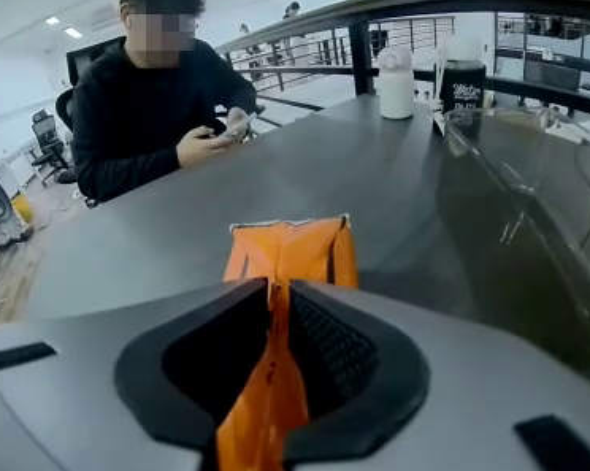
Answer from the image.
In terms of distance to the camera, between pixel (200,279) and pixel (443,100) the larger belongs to pixel (443,100).
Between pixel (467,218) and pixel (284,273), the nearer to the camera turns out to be pixel (284,273).
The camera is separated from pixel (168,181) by 39.9 centimeters.
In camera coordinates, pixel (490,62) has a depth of 397.1 centimeters.
